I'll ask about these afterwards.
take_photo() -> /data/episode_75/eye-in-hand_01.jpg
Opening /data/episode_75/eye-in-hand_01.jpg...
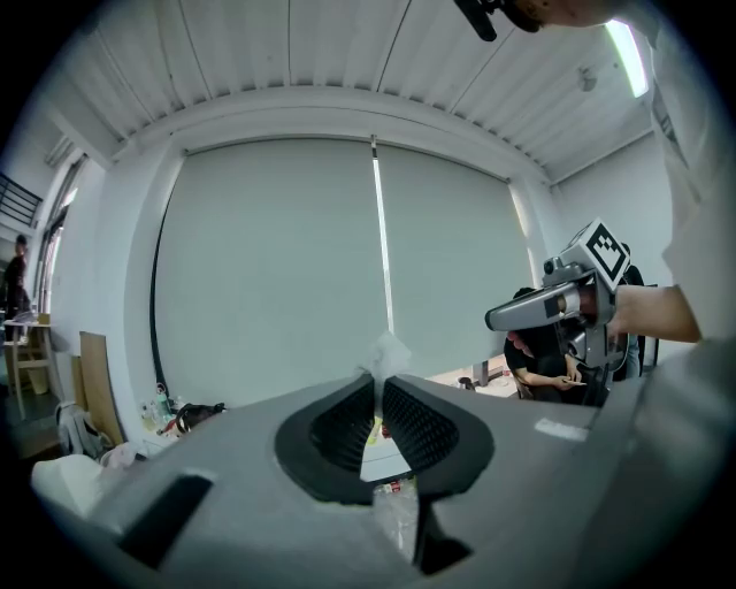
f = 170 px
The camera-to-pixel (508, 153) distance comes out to 133 centimetres.
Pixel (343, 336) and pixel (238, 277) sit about 74 centimetres from each other.
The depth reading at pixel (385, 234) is 114 centimetres.
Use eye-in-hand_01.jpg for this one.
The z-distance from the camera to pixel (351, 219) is 110 centimetres.
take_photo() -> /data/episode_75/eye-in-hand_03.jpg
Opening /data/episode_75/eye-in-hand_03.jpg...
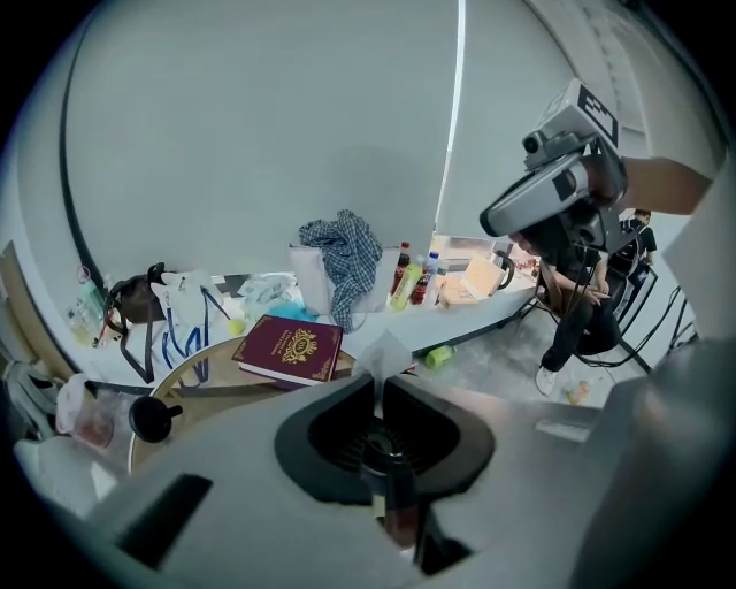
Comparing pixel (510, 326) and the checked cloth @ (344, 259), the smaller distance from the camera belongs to the checked cloth @ (344, 259).
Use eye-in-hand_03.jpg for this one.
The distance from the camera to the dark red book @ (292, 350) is 36 centimetres.
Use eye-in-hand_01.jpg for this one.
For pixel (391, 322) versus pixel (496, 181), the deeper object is pixel (496, 181).
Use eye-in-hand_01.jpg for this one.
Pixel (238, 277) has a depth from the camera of 91 centimetres.
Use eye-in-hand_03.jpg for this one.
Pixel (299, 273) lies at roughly 53 centimetres from the camera.
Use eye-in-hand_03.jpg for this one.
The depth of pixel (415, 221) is 65 centimetres.
